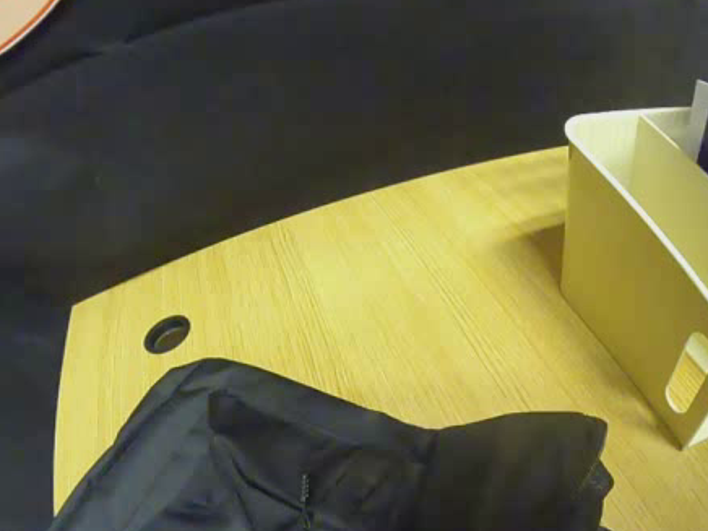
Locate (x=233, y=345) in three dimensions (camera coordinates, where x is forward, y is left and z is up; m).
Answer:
(0.523, 0.126, -0.088)

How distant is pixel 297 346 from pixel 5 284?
1.460 ft

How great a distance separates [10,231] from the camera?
553 mm

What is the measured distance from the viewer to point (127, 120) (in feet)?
1.69

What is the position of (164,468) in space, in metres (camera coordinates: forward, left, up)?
(0.334, 0.144, -0.157)

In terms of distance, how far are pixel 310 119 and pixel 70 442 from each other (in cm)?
47.6

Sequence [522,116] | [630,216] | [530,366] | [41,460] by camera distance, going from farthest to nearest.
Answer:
[522,116] → [41,460] → [530,366] → [630,216]

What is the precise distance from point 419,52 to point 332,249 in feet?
0.92

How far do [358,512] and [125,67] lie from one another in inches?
20.33

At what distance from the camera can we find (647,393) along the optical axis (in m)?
0.36

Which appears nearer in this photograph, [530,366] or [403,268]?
[530,366]

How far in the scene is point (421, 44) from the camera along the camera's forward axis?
1.759ft

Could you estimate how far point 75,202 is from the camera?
562mm

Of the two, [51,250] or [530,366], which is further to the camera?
[51,250]

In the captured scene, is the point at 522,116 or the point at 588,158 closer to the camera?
the point at 588,158

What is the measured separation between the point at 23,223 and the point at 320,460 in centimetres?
50.6

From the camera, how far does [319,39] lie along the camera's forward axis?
0.51 m

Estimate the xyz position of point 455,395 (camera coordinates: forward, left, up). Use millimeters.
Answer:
(411, -84, -121)

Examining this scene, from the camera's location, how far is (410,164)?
672 mm

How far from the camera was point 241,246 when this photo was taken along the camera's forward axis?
665mm

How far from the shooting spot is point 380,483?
29.3cm

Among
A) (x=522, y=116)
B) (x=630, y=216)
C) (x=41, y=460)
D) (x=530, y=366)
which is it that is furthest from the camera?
(x=522, y=116)

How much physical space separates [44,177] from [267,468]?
1.523ft
